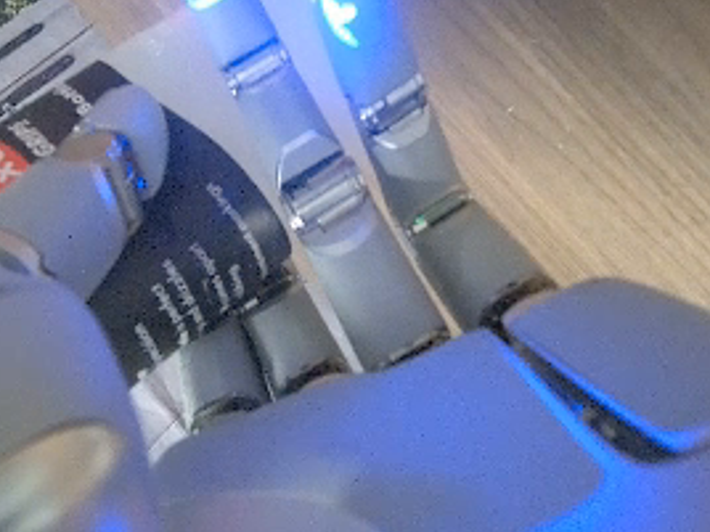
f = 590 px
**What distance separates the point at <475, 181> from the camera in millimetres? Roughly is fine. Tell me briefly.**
Around 264mm.

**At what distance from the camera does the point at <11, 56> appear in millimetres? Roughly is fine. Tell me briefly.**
Looks like 545mm.

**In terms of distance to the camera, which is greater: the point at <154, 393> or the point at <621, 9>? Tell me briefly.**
The point at <154, 393> is further.

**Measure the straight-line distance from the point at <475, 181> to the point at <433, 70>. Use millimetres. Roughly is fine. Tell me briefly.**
Looks like 51mm.

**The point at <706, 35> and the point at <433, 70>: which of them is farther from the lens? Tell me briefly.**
The point at <433, 70>.

